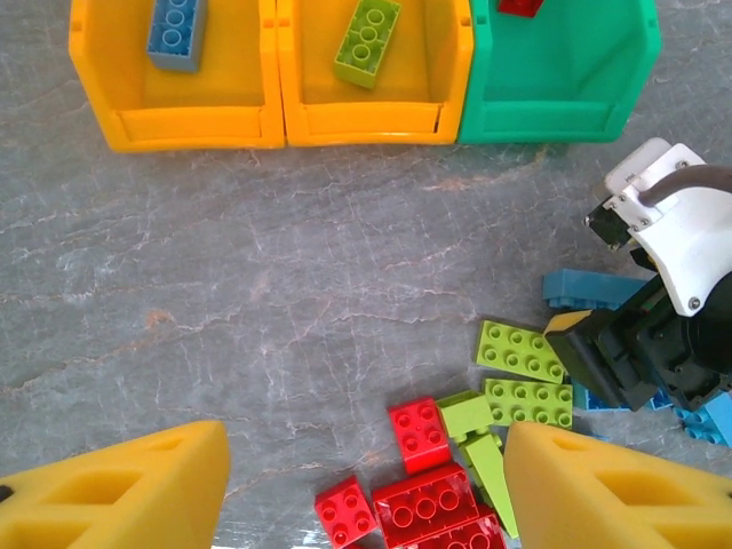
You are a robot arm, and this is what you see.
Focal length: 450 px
### Were the light blue brick at pixel <178, 20> and the red lego at pixel <415, 420> swapped, would the camera then see the light blue brick at pixel <178, 20> to the left or right of the red lego at pixel <415, 420>?
right

### Is it true that the light blue brick at pixel <178, 20> is anywhere but the right half of the image?
yes

